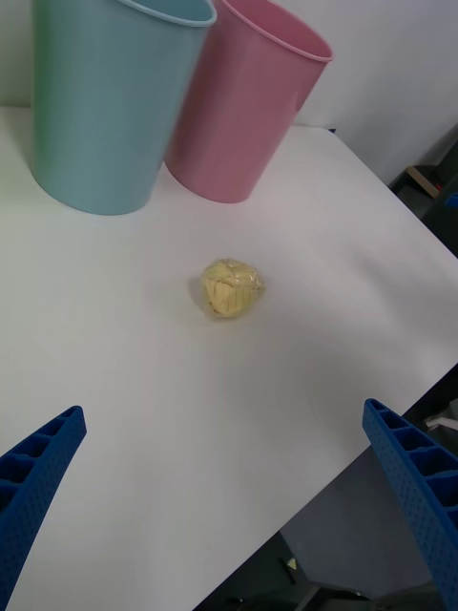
From the pink bin @ column 244, row 103 to the trash @ column 230, row 288 it is 0.23 metres.
Side to side, the width of the trash @ column 230, row 288 is about 0.07 metres.
The camera is separated from the pink bin @ column 244, row 103 by 0.45 metres.
